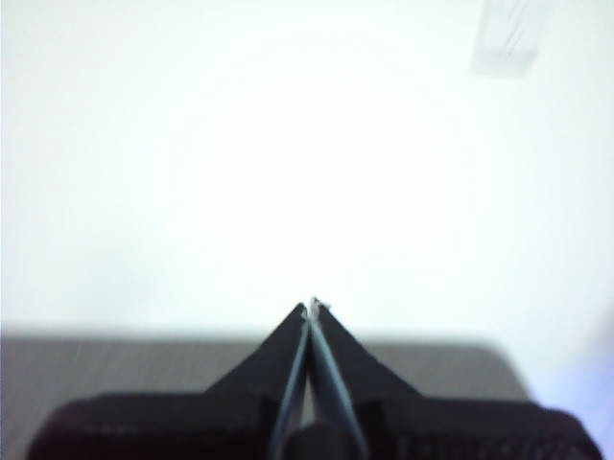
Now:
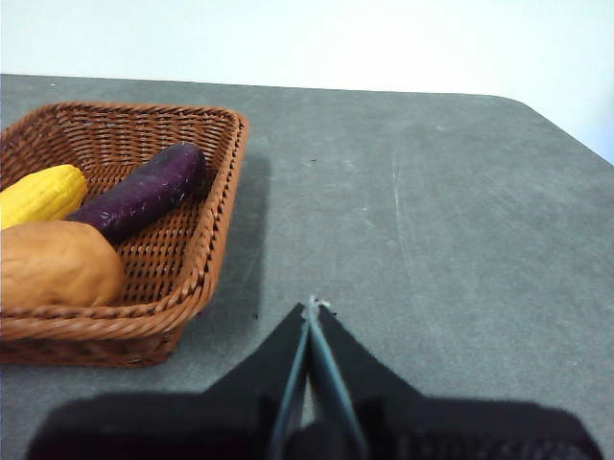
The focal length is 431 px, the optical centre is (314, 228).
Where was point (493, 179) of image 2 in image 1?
out of view
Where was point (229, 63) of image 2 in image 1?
[245, 318]
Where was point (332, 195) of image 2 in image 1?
out of view
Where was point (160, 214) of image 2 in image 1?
out of view
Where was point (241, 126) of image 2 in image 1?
out of view
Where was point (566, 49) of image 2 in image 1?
[553, 305]
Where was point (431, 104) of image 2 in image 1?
[428, 356]
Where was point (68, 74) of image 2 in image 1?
[101, 328]
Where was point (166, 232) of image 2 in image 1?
out of view
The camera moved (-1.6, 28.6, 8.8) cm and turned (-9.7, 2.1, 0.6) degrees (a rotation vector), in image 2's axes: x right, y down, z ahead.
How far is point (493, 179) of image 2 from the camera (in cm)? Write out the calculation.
In image 1: out of view, so can't triangulate
Estimated depth ≈ 48.0 cm
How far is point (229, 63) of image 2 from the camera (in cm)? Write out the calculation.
In image 1: (245, 318)
Lens distortion: small
With the camera's turn undone = (245, 318) rotated by (9.7, -2.1, -0.6) degrees = (231, 245)
Disparity in y = 245 − 63 = 182 px
Pixels from centre = 245 − 228 = 17 px
Depth = (focal length × move down − pixels from centre × move ahead) ÷ disparity = (431 × 28.6 − 17 × 8.8) ÷ 182 = (12326.6 − 149.6) ÷ 182 = 12177 ÷ 182 = 66.9 cm
